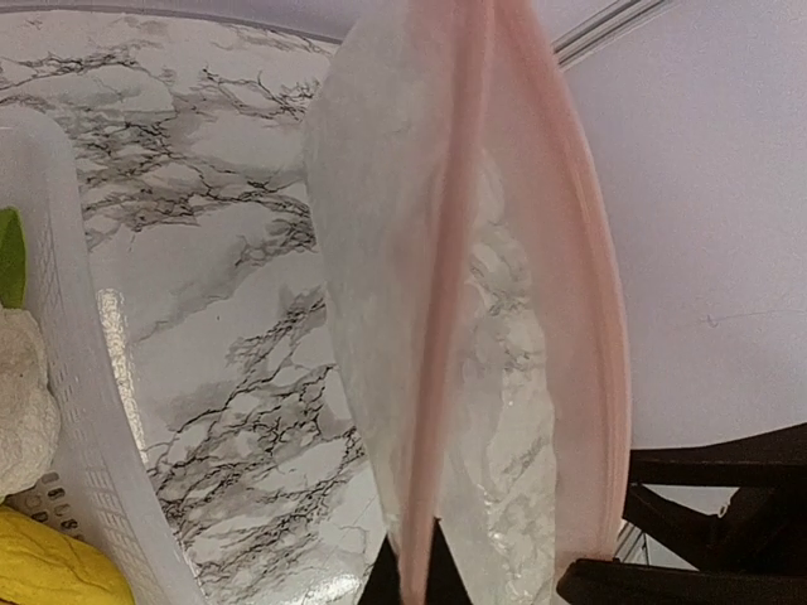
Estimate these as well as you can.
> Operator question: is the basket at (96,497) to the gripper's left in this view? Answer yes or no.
yes
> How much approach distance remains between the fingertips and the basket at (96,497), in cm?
4.0 cm
